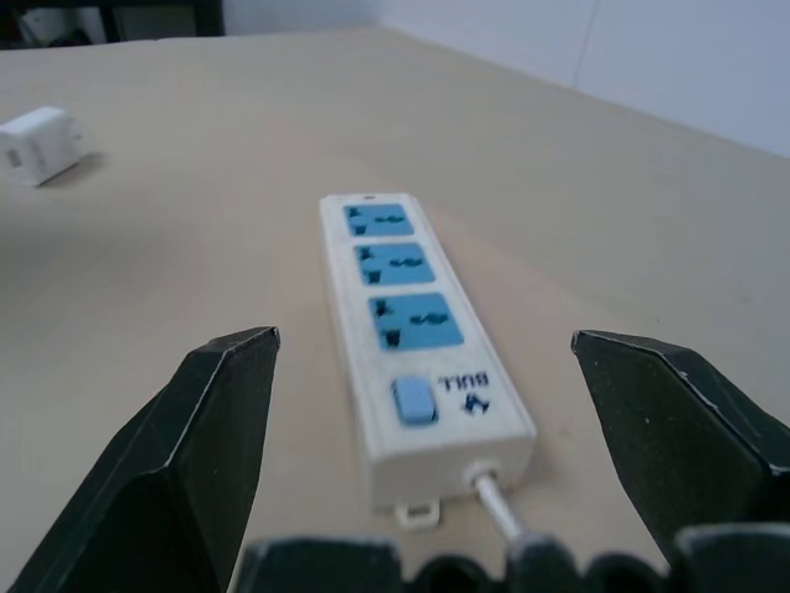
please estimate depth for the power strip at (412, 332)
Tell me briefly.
From the viewpoint of this photo, the power strip at (412, 332) is 18.8 cm away.

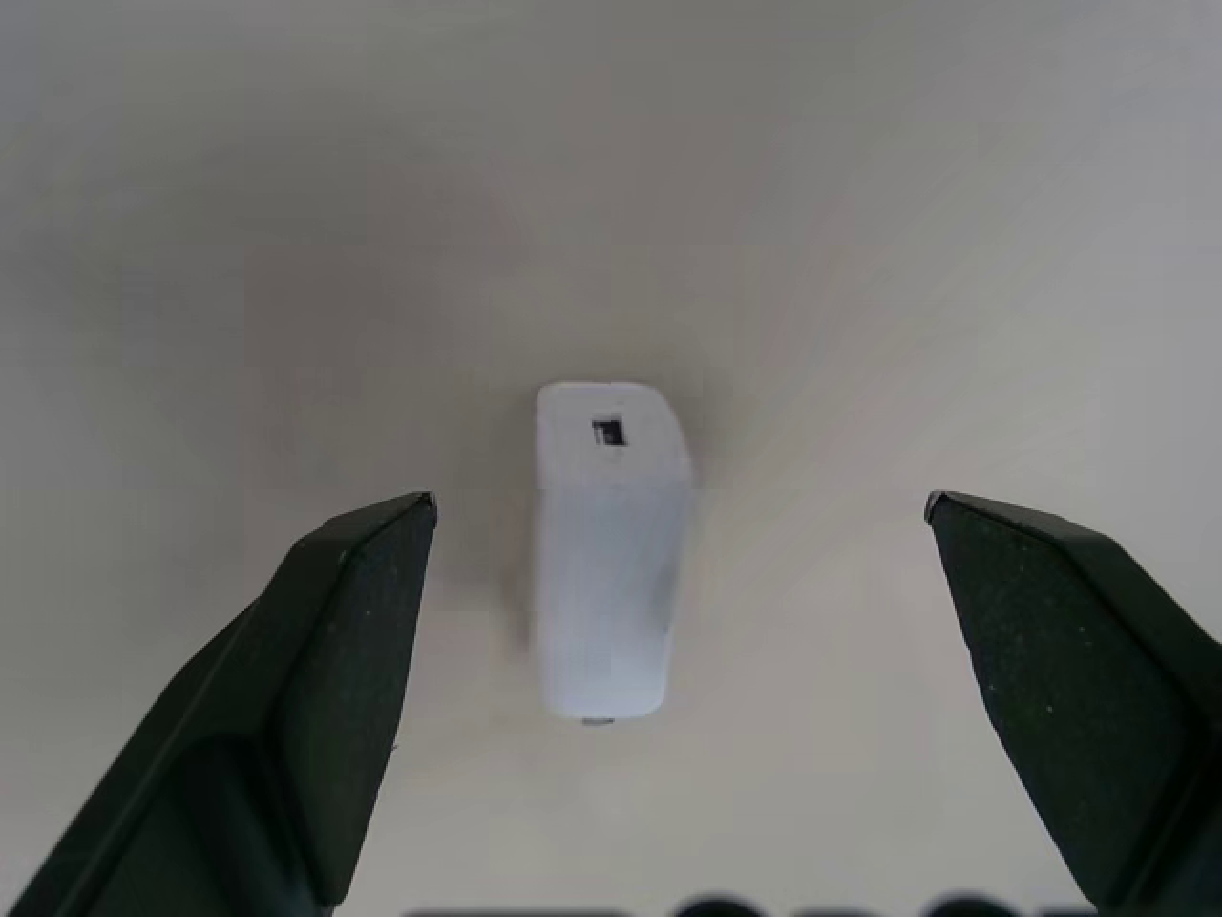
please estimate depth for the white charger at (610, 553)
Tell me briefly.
From the viewpoint of this photo, the white charger at (610, 553) is 10.7 cm away.

